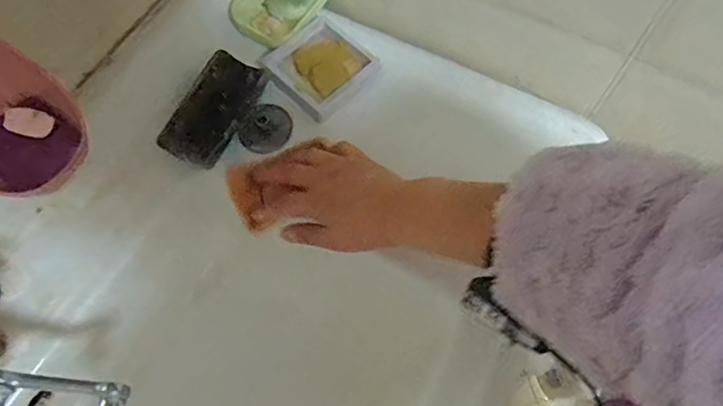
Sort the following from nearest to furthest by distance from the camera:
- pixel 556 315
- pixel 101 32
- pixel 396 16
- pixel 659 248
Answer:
pixel 659 248, pixel 556 315, pixel 101 32, pixel 396 16

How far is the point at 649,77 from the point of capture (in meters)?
0.485

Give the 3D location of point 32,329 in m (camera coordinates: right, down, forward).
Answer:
(-0.283, 0.109, 0.462)

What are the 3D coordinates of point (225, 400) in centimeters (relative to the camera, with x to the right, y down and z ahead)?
(-13.6, 19.9, 54.0)

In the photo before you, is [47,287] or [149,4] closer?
[47,287]

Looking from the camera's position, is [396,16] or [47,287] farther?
[396,16]

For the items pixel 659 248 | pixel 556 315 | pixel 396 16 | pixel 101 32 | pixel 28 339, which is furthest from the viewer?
pixel 396 16

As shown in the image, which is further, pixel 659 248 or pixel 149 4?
pixel 149 4

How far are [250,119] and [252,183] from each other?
0.240 feet

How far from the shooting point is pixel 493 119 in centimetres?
53.4

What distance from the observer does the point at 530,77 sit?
555 millimetres

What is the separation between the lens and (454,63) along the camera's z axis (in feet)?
1.882

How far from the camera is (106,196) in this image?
1.680 feet

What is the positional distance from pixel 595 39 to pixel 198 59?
38.4 centimetres

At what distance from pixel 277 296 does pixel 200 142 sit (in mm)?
170

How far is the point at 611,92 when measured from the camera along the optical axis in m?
0.512

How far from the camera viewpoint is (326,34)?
0.562 meters

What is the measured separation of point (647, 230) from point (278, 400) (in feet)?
1.263

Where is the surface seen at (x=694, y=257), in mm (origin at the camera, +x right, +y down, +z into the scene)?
(151, 25, 244)

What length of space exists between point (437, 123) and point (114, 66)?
0.319 metres

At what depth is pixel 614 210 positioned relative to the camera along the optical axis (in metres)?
0.285

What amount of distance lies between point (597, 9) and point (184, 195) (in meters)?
0.417

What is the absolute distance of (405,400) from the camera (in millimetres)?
485
